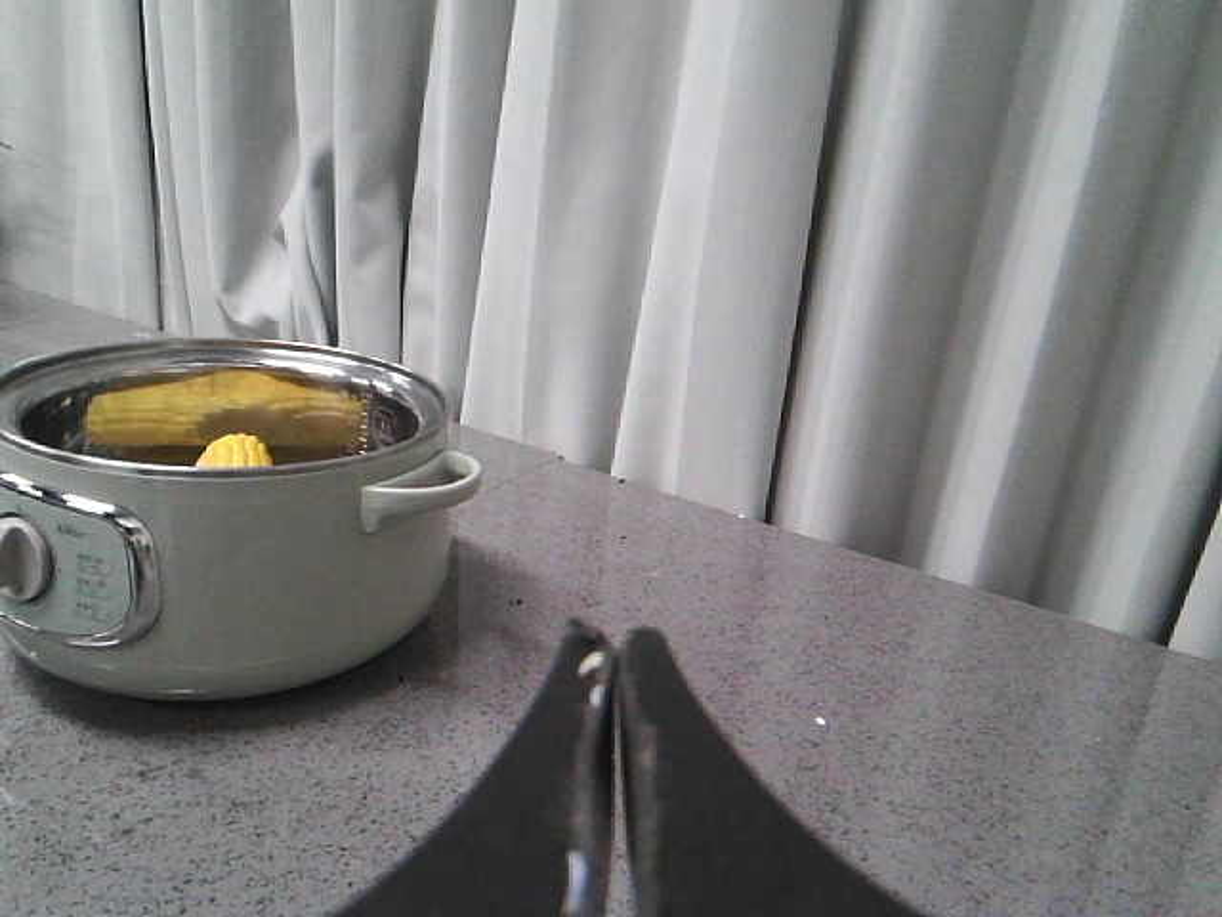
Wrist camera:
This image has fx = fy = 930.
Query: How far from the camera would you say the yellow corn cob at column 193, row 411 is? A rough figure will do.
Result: 591 millimeters
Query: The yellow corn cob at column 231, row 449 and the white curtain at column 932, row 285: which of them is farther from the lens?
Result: the white curtain
